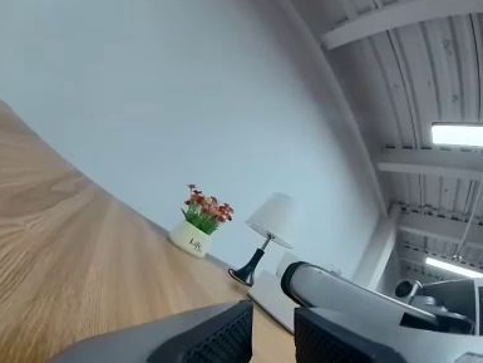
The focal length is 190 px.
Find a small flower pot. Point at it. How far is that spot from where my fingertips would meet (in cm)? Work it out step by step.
Where the fingertips would meet: at (280, 290), depth ~ 11.0 cm
Small flower pot: at (185, 236), depth ~ 52.8 cm
Ahead = object depth - fingertip depth = 52.8 - 11.0 = 41.8 cm
Right of the fingertips ~ -25.2 cm
Down from the fingertips ~ 4.5 cm
Straight-line distance = sqrt(ahead**2 + right**2 + down**2) = sqrt(41.8**2 + (-25.2)**2 + 4.5**2) = 49.0 cm
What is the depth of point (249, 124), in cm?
123.6
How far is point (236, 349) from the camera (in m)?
0.085
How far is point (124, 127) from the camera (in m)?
0.795
